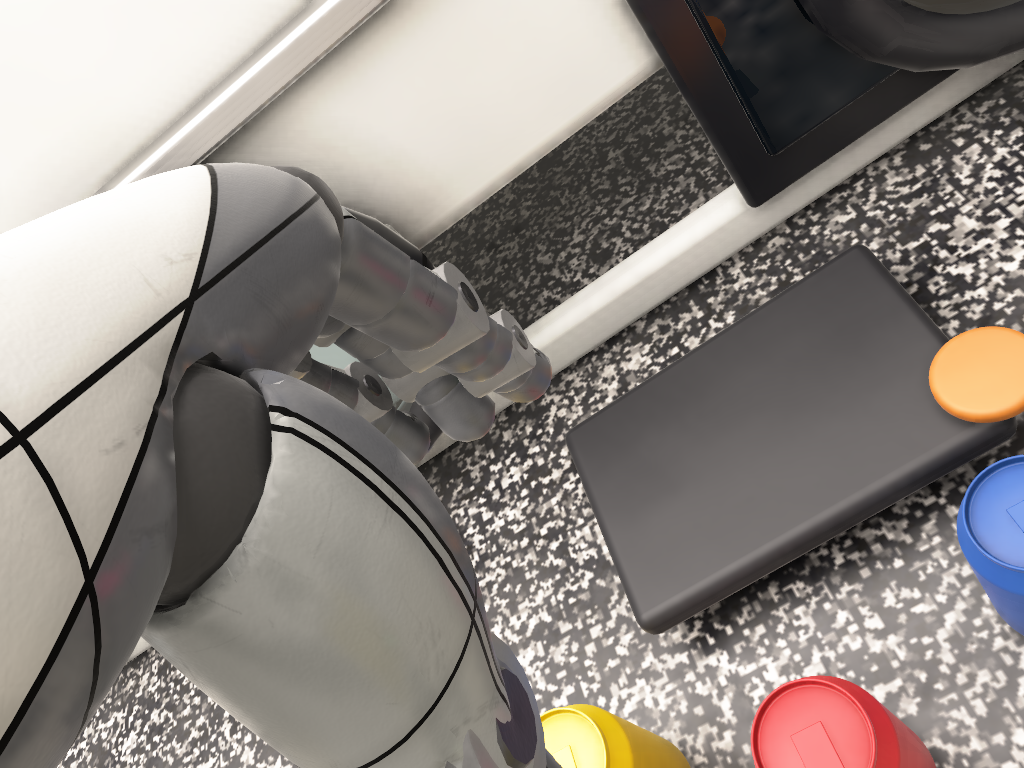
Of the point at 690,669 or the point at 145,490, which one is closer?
the point at 145,490

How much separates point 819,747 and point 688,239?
35.1cm

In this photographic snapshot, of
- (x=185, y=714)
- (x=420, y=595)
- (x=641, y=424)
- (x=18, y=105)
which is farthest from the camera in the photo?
(x=185, y=714)

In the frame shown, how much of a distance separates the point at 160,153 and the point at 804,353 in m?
0.366

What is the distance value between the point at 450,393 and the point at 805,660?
337mm

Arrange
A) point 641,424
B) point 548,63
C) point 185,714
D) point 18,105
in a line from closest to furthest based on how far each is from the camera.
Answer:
point 18,105
point 548,63
point 641,424
point 185,714

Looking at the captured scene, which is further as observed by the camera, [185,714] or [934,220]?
[185,714]

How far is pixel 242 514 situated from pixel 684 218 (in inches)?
22.41

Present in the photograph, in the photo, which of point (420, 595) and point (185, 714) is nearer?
point (420, 595)

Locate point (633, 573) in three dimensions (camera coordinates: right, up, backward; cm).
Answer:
(6.8, -10.7, -50.5)

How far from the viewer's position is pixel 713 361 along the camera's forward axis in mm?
546

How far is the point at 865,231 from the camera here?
0.585 metres

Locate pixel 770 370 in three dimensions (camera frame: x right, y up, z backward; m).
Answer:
(0.150, 0.008, -0.520)

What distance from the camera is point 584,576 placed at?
0.576 meters

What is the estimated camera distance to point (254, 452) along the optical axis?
0.283ft

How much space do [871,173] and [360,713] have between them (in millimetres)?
599

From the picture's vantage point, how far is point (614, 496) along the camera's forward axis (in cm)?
53.8

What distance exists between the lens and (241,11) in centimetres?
43.8

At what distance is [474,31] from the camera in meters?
0.474

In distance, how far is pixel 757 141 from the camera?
55.0 cm

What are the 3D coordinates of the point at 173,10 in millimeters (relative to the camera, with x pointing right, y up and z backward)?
(-162, 179, -430)

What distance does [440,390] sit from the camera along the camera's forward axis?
0.722 feet
